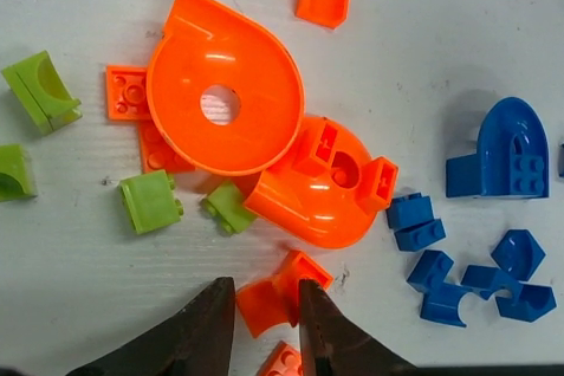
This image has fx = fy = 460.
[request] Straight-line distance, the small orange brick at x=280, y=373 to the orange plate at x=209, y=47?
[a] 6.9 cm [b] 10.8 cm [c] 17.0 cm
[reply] b
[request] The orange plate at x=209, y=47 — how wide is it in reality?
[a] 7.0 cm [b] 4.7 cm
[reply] b
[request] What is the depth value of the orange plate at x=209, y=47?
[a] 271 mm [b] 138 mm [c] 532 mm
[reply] b
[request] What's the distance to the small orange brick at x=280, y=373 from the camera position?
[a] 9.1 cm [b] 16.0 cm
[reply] b
